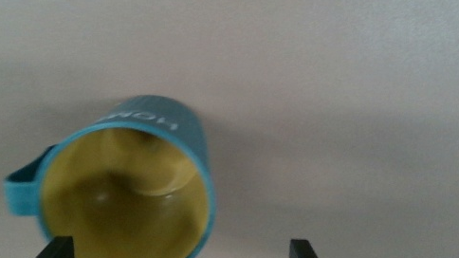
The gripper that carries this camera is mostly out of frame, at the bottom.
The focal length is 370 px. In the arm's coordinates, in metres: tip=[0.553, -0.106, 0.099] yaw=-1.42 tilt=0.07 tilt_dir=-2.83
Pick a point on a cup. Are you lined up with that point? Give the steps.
Cup: pixel (126, 206)
Spot straight below the gripper: (191, 170)
Gap right in the image ≈ -0.044 m
Gap up in the image ≈ -0.018 m
Image right, in the arm's axes = (cos(yaw), sin(yaw)) = (cos(-1.42), sin(-1.42)) = (0.150, -0.989)
Image up, in the arm's axes = (-sin(yaw), cos(yaw)) = (0.989, 0.150)
Move = gap right * image right + gap up * image up = -0.044 * (0.150, -0.989) + (-0.018) * (0.989, 0.150) = (-0.024, 0.041) m
New position = tip + move = (0.553, -0.106) + (-0.024, 0.041) = (0.529, -0.065) m
Length of the move = sqrt((-0.024)^2 + 0.041^2) = 0.048 m
Lined up (within 0.02 m)? 0.048 >= 0.02, so no
